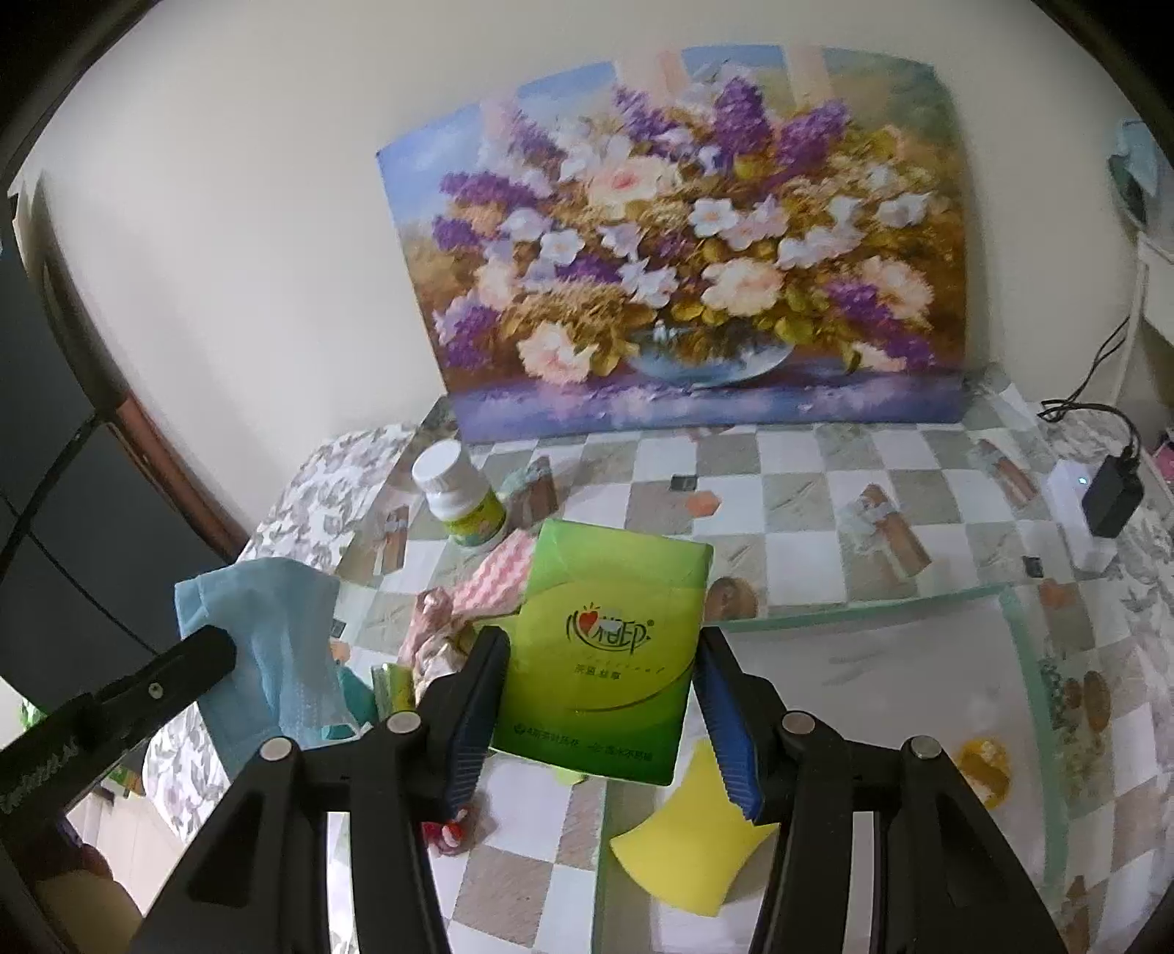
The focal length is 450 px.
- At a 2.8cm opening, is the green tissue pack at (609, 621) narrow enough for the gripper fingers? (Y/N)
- N
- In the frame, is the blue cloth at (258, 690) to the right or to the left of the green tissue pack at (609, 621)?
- left
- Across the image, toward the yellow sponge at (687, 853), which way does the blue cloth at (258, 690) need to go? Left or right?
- right
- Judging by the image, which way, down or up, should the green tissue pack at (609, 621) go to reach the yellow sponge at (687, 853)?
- down
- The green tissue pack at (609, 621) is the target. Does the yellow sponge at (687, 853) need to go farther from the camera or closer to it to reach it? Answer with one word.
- closer
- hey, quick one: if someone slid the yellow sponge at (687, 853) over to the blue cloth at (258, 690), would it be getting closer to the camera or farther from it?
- closer
